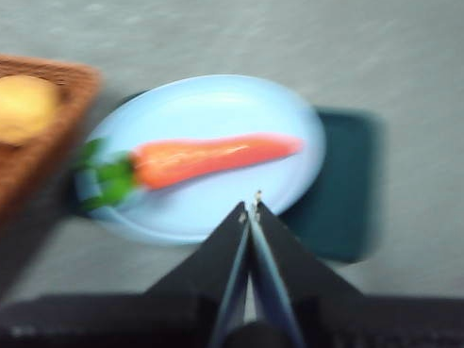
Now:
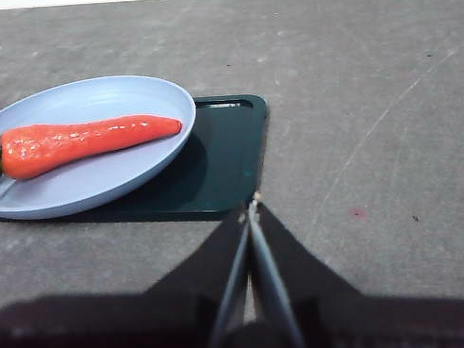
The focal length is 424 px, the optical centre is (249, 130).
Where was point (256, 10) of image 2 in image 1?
out of view
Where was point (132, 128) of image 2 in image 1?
[254, 148]
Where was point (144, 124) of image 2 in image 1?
[266, 143]
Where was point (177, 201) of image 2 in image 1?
[305, 235]
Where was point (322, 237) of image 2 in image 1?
hidden
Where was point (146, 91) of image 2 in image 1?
[264, 99]
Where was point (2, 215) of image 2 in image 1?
[151, 233]
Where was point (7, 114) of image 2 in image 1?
[132, 109]
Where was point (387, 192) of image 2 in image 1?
out of view
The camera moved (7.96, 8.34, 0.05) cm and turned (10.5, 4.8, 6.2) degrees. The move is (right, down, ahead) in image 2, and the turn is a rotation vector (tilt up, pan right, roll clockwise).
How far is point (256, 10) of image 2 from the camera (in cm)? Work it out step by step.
In image 1: out of view, so can't triangulate
Depth ≈ 66.5 cm
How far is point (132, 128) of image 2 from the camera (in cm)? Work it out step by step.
In image 1: (254, 148)
Lens distortion: small
Corrected for the turn = (254, 148) rotated by (-10.5, -4.8, -6.2) degrees = (224, 229)
Disparity in y = 229 - 128 = 101 px
Pixels from centre = 229 - 130 = 99 px
Depth = (focal length × move down - pixels from centre × move ahead) / disparity = (424 × 8.34 - 99 × 0.05) / 101 = (3536.16 - 4.95) / 101 = 3531.21 / 101 = 35.0 cm
